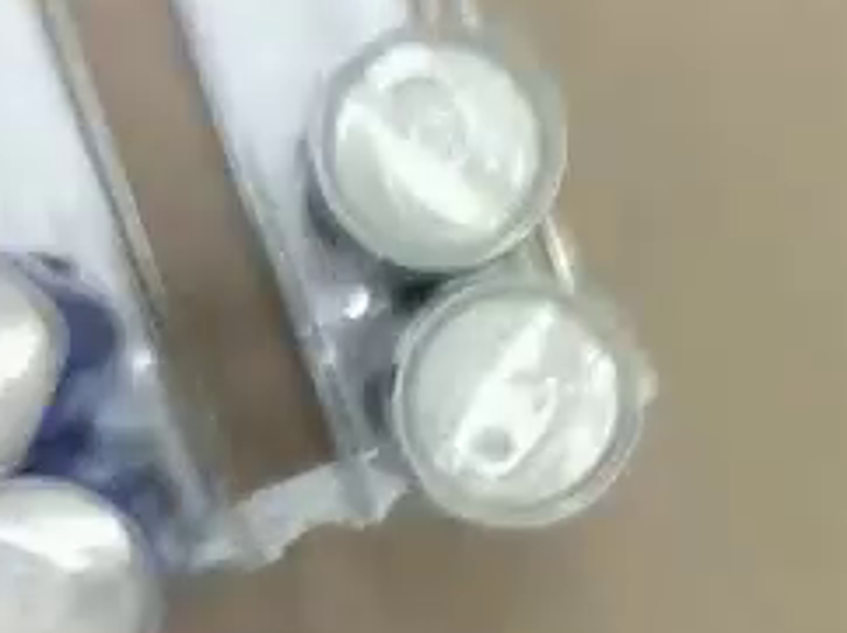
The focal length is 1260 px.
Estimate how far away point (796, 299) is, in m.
0.43
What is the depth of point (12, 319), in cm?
25.1
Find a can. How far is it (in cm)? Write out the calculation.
Pixel: (439, 141)
Edges: (323, 111), (555, 198)
Span in the image = √((555 - 323)² + (198 - 111)²) = 248 px
Physical span ≈ 5.3 cm
Depth = focal length · physical span / span in the image = 1260 · 5.3 / 248 = 26.9 cm
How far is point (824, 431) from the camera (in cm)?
44.0
